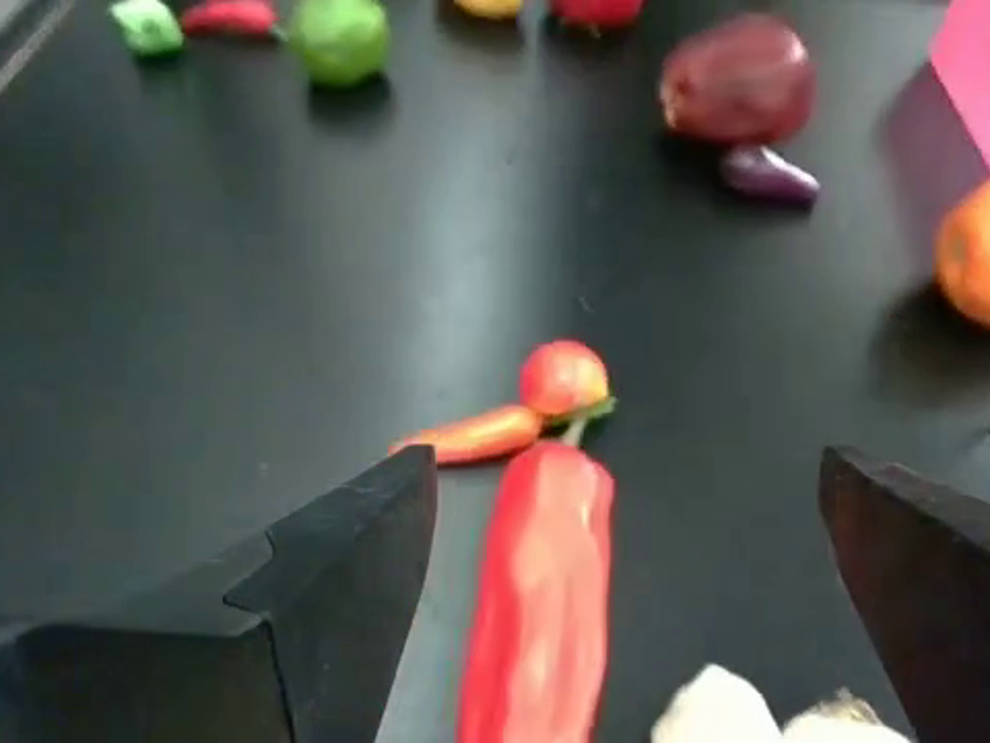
To be in line with the small red tomato at pixel (566, 378), the fingertips should slide 17mm left.
The gripper's remaining advance to be level with the small red tomato at pixel (566, 378) is 133mm.
